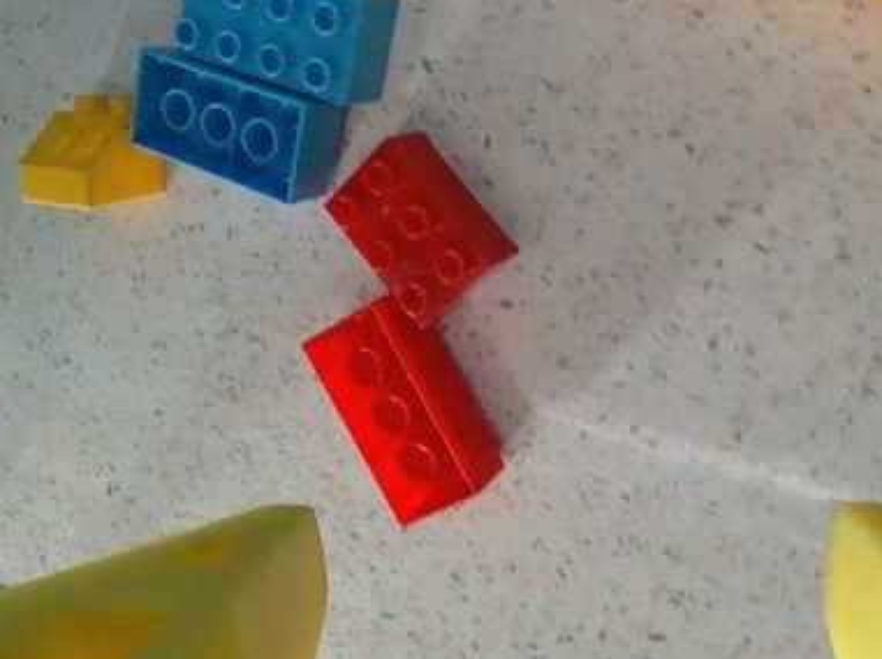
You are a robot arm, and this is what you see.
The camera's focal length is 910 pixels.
Which direction, right or left, would the yellow lego at column 84, row 163 need to go to end up on the other side of the red lego at column 403, row 209 as seen by the camera? Return JSON.
Answer: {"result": "right"}
If the yellow lego at column 84, row 163 and the red lego at column 403, row 209 traded places, would the red lego at column 403, row 209 end up to the right or left of the yellow lego at column 84, row 163? Return JSON.
Answer: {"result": "left"}
